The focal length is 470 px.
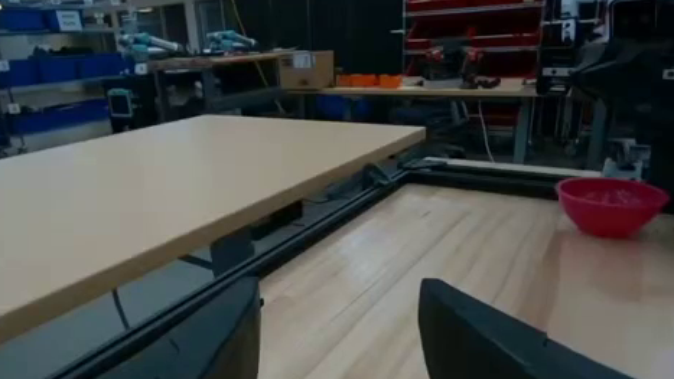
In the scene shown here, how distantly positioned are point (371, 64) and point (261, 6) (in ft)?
4.49

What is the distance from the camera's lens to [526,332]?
7.9 centimetres

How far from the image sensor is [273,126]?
1.22 m

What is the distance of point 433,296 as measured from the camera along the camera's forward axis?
97mm

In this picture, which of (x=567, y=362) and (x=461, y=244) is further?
(x=461, y=244)

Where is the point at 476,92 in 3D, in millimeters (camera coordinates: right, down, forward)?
(795, -548, 2771)

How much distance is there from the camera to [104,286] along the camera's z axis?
45.5 centimetres

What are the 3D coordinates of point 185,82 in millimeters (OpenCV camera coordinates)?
(-1203, -842, 3692)

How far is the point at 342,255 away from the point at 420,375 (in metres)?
0.22

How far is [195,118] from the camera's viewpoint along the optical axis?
1.41 m

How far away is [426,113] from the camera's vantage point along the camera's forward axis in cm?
398.8

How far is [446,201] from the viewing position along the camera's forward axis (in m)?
0.73

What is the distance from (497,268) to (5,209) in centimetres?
68.0

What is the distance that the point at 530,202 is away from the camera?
70.6 cm

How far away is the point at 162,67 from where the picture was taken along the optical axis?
3548 millimetres

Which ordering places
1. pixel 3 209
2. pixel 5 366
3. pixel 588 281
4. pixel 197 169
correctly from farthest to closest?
pixel 197 169 > pixel 3 209 > pixel 588 281 > pixel 5 366

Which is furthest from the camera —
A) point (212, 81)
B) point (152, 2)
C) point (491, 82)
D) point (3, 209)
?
point (152, 2)

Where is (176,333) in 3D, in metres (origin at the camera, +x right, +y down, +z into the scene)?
(-0.026, 0.023, 0.072)

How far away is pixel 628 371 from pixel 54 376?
42.9 cm

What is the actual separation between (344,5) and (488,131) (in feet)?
6.62

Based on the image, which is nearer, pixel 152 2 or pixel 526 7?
pixel 526 7

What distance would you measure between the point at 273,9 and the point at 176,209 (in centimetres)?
481.7

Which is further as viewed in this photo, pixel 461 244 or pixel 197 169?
pixel 197 169
